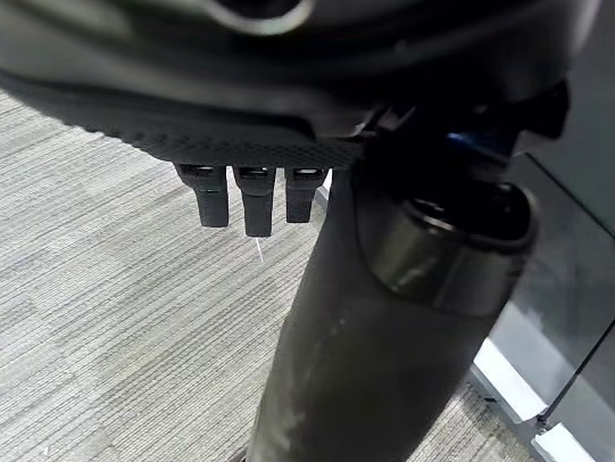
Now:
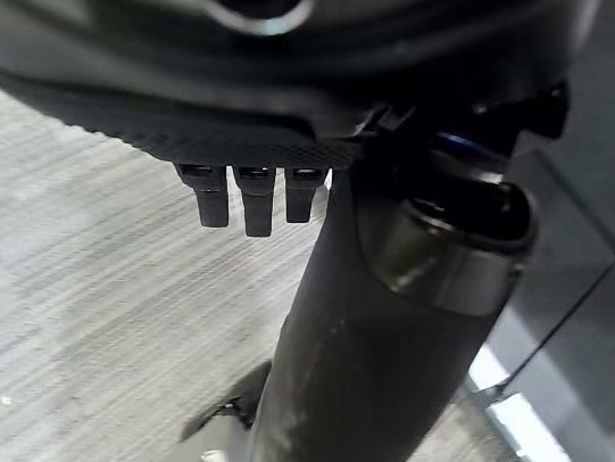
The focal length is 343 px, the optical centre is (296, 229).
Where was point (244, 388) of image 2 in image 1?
hidden
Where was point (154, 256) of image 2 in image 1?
[181, 298]
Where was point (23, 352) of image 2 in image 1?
[61, 401]
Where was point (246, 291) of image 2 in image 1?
[272, 328]
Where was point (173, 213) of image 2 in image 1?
[197, 255]
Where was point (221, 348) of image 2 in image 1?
[251, 388]
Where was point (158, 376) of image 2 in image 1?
[191, 419]
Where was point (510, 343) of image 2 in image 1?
[546, 369]
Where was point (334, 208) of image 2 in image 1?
on the gripper
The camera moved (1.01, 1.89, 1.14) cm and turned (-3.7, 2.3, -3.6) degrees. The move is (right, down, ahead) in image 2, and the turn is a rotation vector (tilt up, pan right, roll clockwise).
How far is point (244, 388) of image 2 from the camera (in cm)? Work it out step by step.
In image 1: hidden, so can't triangulate
Estimated depth ≈ 46.3 cm
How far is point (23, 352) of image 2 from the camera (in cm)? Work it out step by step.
In image 1: (61, 401)
Lens distortion: small
With the camera's turn undone = (61, 401) rotated by (3.7, -2.3, 3.6) degrees = (38, 363)
Shift in x = 38 - 23 = 15 px
Pixels from centre = 38 - 296 = -258 px
Depth = (focal length * move right - pixels from centre * move ahead) / shift = (343 * 1.01 - (-258) * 1.14) / 15 = (346.43 - (-294.12)) / 15 = 640.55 / 15 = 42.7 cm
